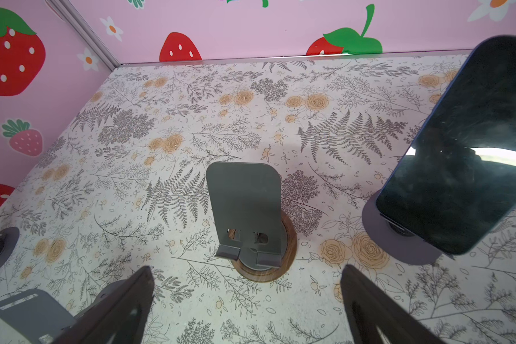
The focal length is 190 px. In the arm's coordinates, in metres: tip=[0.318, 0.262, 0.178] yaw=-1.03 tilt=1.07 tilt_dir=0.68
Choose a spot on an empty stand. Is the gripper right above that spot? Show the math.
Empty stand: pixel (244, 208)
Going straight down, the gripper lands at: (279, 293)
Error right in the picture ≈ -0.016 m
Error up in the picture ≈ 0.060 m
Picture right, in the arm's axes = (cos(yaw), sin(yaw)) = (cos(-1.03), sin(-1.03)) = (0.515, -0.857)
Picture up, in the arm's axes = (-sin(yaw), cos(yaw)) = (0.857, 0.515)
Move = error right × picture right + error up × picture up = -0.016 × (0.515, -0.857) + 0.060 × (0.857, 0.515) = (0.043, 0.045) m
Goal = tip + move = (0.318, 0.262) + (0.043, 0.045) = (0.361, 0.307) m
Distance to move = √(0.043² + 0.045²) = 0.062 m
Lined up (within 0.02 m)? 0.062 ≥ 0.02, so no
